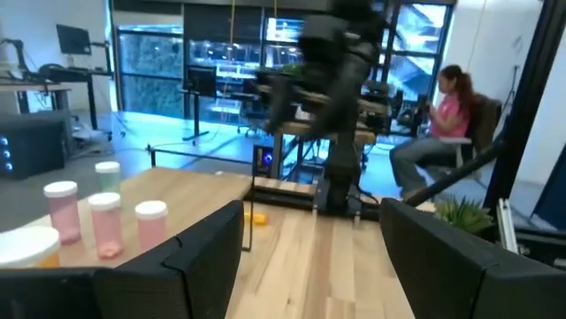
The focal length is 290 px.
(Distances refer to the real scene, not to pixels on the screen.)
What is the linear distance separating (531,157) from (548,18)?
11.711 feet

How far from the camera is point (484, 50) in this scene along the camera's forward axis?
11.584ft

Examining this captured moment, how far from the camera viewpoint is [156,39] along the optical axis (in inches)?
163.09

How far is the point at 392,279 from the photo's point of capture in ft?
1.69

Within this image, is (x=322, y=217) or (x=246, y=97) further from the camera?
(x=246, y=97)

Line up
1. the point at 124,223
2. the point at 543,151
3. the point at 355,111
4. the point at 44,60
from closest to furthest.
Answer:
the point at 355,111
the point at 124,223
the point at 543,151
the point at 44,60

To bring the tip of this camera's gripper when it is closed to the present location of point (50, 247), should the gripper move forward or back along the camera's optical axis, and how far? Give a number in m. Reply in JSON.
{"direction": "forward", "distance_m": 0.079}

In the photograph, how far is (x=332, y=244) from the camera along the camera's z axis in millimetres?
611

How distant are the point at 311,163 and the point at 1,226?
2386mm

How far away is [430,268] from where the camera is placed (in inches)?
2.96

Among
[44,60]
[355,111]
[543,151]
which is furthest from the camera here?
[44,60]

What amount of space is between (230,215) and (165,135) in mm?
4380

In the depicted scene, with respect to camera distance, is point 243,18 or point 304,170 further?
point 243,18

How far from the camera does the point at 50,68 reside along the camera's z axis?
3.17 m

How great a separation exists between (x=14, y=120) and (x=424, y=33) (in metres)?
4.52

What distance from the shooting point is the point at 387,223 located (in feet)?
0.33

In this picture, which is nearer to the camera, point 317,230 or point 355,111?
point 355,111

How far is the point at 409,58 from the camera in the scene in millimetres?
3750

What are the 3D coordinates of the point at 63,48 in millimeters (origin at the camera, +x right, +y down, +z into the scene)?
(-2518, -1286, 3203)

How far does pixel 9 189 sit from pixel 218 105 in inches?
98.86

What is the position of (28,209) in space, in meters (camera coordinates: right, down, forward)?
(-1.875, 0.344, 2.066)

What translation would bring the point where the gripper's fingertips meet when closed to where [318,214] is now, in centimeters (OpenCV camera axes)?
(7.4, 11.6, 63.0)

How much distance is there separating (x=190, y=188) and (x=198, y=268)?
0.42 metres

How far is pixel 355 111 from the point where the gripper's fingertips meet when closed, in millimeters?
234

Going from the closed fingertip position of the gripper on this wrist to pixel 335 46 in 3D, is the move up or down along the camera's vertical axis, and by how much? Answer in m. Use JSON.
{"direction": "up", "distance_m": 0.145}

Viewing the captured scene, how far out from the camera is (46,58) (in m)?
3.41

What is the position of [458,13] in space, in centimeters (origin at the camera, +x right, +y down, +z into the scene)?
(211.5, -181.8, 347.5)
